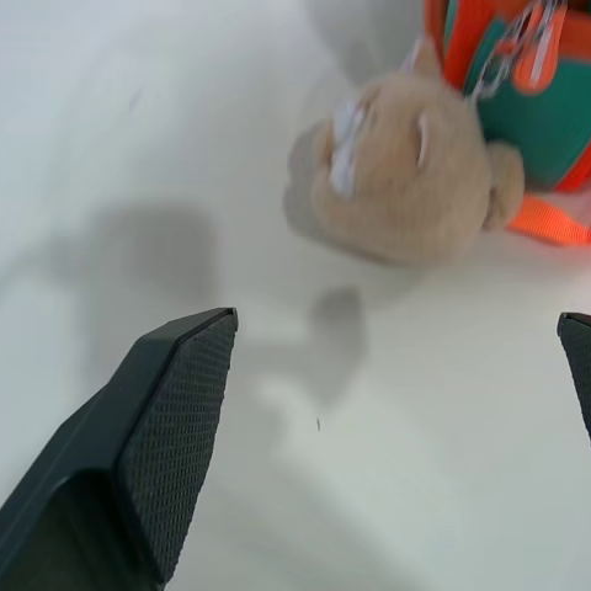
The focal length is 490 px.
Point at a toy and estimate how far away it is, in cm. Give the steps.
Position in the image: (395, 172)
Opposite edges: (352, 101), (467, 249)
Size in the image = sqrt((467 - 352)**2 + (249 - 101)**2) = 187 px
Actual size ~ 6.7 cm
Distance from the camera = focal length * actual size / size in the image = 490 * 6.7 / 187 = 17.6 cm
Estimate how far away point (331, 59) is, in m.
0.227
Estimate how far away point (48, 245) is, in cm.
19.3
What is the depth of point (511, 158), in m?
0.180
